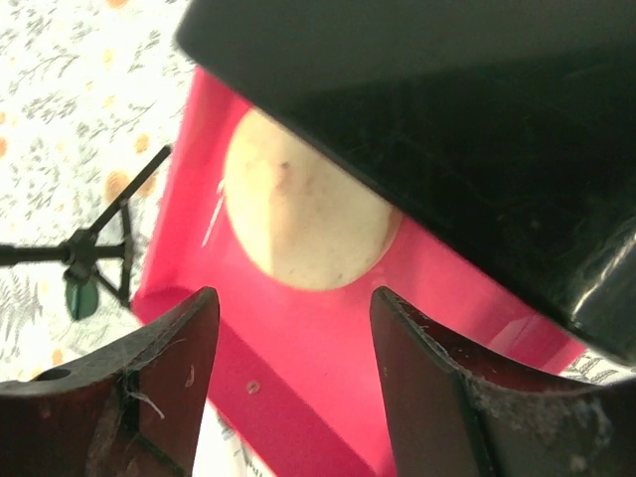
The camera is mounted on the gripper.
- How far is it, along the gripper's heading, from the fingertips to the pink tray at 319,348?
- 1.5 centimetres
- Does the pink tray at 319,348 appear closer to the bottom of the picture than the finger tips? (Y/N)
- Y
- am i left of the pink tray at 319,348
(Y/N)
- Y
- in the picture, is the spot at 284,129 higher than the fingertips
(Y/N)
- Y
